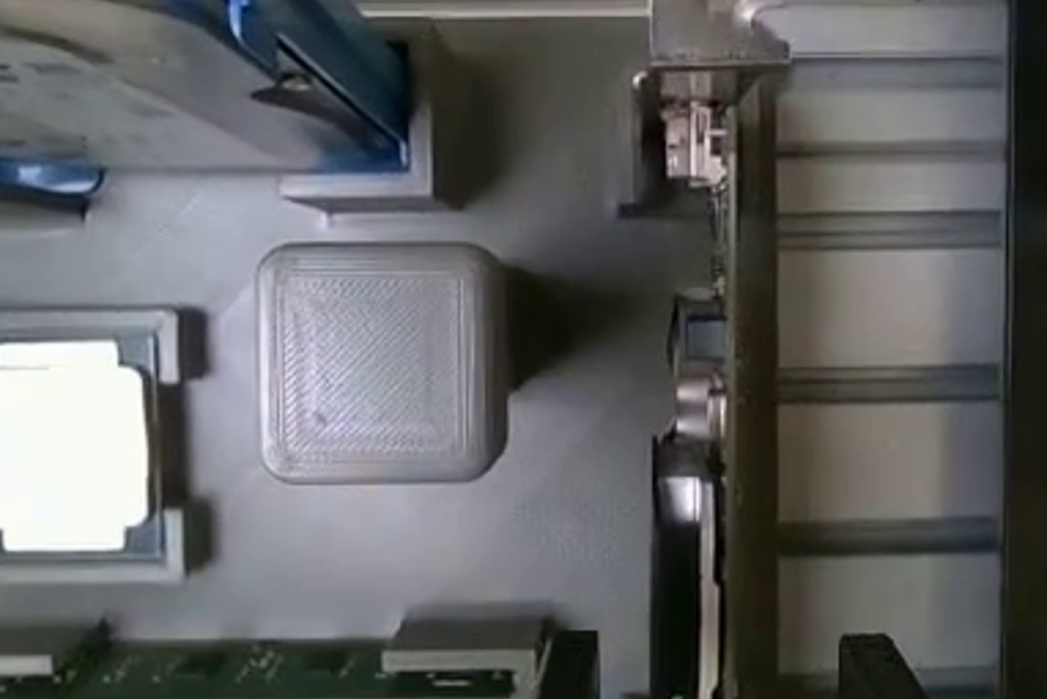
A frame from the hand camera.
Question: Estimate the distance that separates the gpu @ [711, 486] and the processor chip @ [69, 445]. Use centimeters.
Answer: about 15.5 centimeters

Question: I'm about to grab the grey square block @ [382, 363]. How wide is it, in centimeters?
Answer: about 2.9 centimeters

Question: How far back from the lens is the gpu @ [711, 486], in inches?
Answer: about 7.7 inches

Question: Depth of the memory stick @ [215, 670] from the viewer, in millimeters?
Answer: about 253 millimeters

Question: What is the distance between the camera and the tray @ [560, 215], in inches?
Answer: about 10.5 inches

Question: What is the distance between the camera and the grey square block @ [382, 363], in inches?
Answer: about 5.0 inches

